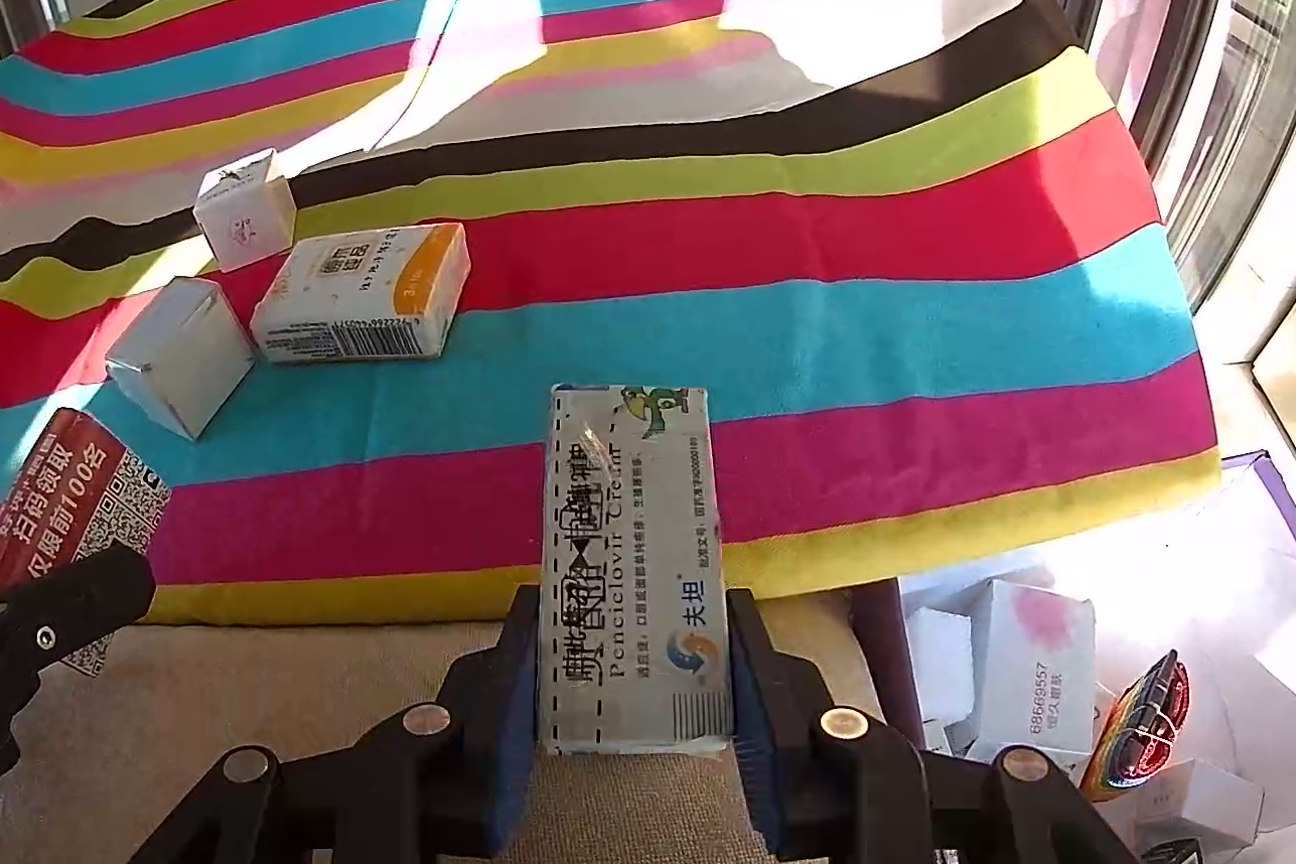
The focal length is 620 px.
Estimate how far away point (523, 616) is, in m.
0.101
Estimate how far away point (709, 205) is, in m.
0.261
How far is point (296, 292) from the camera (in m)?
0.192
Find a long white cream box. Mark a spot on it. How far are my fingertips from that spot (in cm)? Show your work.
Where the fingertips would meet: at (634, 612), depth ≈ 12.9 cm
Long white cream box: at (630, 568), depth ≈ 10.5 cm
Forward = object depth - fingertip depth = 10.5 - 12.9 = -2.4 cm
Right of the fingertips ≈ -0.1 cm
Down from the fingertips ≈ -1.5 cm
Total distance = sqrt(forward^2 + right^2 + down^2) = sqrt((-2.4)^2 + (-0.1)^2 + (-1.5)^2) = 2.8 cm
